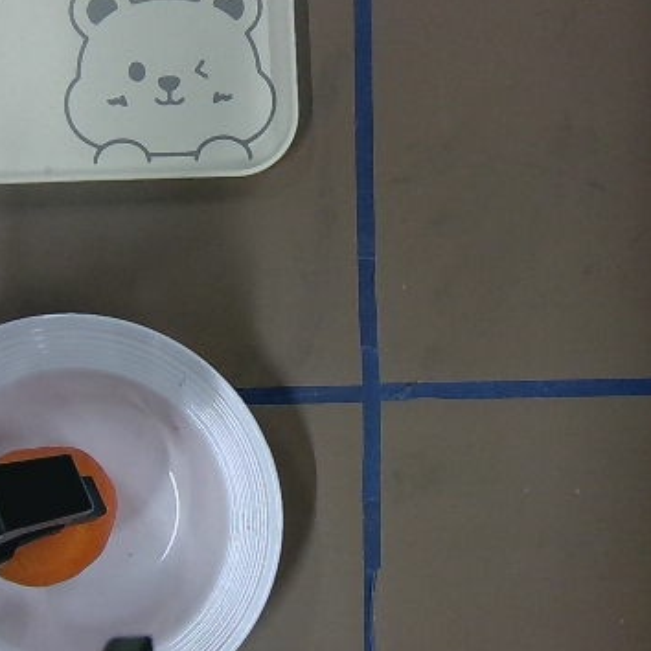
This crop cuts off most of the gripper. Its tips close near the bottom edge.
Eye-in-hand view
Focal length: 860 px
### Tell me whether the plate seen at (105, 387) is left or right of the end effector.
left

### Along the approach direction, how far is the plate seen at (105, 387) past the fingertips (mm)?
~307 mm

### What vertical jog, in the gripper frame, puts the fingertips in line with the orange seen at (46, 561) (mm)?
down by 79 mm

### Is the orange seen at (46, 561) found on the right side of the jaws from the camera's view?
no

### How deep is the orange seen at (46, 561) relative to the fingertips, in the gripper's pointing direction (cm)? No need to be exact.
~25 cm

